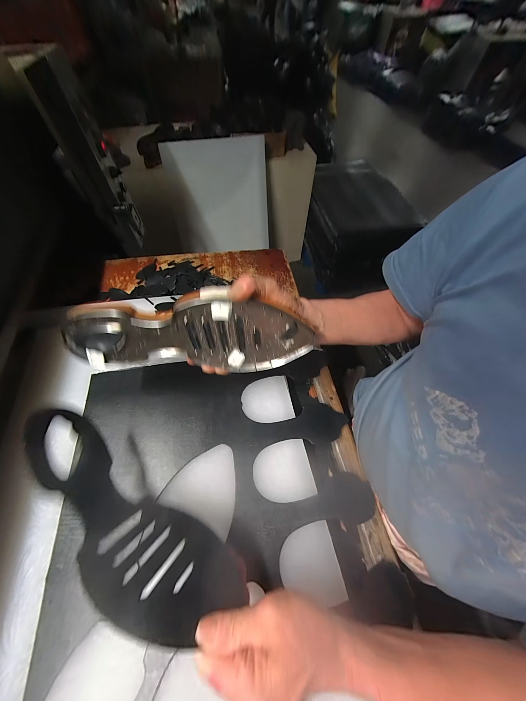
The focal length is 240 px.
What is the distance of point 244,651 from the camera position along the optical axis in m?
0.193

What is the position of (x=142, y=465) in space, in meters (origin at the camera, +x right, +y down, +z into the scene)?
(-0.167, 0.160, 0.338)

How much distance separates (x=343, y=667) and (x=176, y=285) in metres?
0.592

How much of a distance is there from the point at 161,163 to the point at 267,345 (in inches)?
58.83

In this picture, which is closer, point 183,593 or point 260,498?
point 183,593

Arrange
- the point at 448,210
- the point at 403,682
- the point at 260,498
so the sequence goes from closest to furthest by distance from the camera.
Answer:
1. the point at 403,682
2. the point at 448,210
3. the point at 260,498

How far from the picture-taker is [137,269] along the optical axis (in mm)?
601

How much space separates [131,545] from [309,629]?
173 millimetres

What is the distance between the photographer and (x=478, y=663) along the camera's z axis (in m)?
0.207

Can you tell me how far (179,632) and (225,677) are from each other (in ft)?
0.148

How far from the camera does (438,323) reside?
243 millimetres

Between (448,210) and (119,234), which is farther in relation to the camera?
(119,234)

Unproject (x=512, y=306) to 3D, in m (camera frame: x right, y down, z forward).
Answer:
(0.181, -0.032, 0.177)

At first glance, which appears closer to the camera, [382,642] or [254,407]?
[382,642]

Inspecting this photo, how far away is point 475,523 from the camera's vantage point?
0.207 m

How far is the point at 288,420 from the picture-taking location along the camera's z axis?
14.85 inches

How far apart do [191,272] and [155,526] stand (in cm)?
50.3

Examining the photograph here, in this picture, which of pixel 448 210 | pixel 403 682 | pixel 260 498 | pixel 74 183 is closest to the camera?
pixel 403 682

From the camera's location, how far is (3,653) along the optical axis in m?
0.253

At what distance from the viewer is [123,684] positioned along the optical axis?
23.7cm

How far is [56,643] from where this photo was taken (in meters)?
0.251

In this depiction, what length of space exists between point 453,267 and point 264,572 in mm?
386

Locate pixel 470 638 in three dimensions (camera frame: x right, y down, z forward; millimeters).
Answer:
(200, 278, 235)
